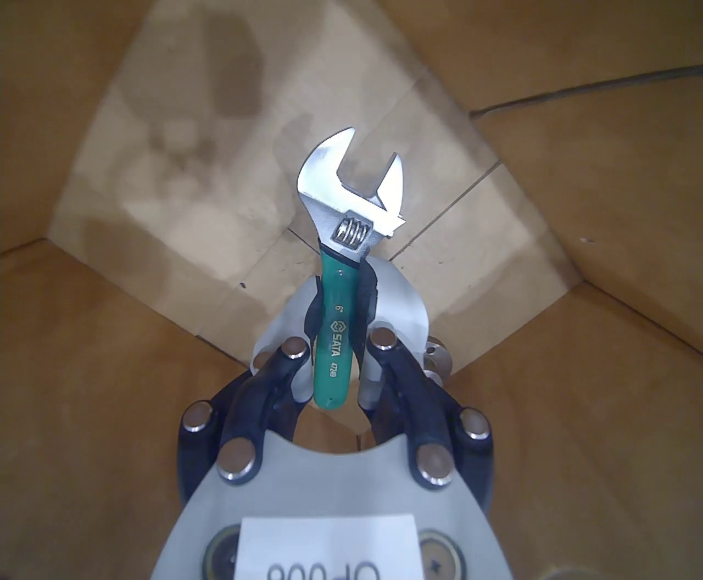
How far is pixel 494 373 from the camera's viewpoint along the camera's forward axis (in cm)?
19.6

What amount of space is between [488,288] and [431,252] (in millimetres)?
53

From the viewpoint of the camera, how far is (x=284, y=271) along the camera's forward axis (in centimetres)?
17.1

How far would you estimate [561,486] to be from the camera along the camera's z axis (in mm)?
130

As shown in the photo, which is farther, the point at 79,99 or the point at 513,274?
the point at 513,274

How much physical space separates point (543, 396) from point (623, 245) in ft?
0.36

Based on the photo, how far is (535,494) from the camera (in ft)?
0.45

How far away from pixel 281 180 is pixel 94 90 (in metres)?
0.10

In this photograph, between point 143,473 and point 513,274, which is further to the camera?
point 513,274

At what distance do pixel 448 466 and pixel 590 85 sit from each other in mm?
103

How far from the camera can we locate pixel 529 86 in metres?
0.08

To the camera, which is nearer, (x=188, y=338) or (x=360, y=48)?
(x=360, y=48)

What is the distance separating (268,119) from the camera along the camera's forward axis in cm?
13.2

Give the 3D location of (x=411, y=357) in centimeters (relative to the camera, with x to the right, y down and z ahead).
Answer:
(2.1, 2.6, 8.3)

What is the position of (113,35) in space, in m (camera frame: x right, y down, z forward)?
(-0.104, -0.109, 0.104)

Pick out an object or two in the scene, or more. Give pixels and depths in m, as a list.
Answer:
- adjustable wrench (336, 324): 0.131 m
- round metal fitting (437, 358): 0.204 m
- box floor (181, 181): 0.144 m

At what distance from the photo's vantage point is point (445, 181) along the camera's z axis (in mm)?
149

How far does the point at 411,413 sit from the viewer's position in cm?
6.7
